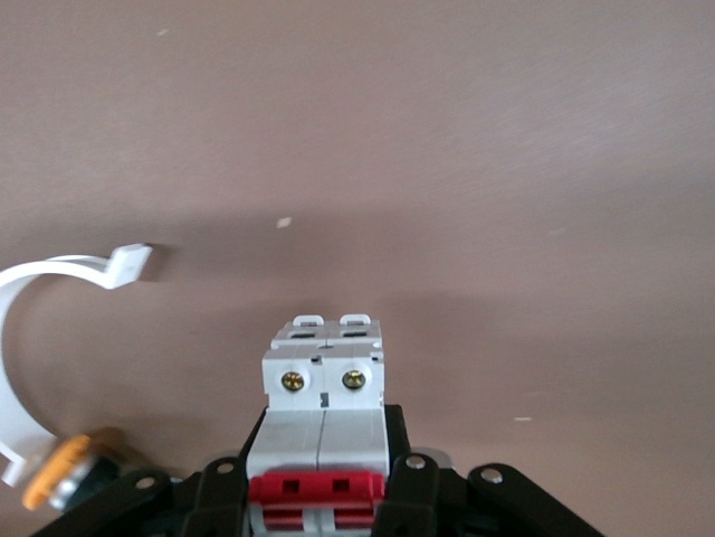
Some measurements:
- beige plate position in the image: beige plate not visible
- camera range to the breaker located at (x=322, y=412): 127 millimetres
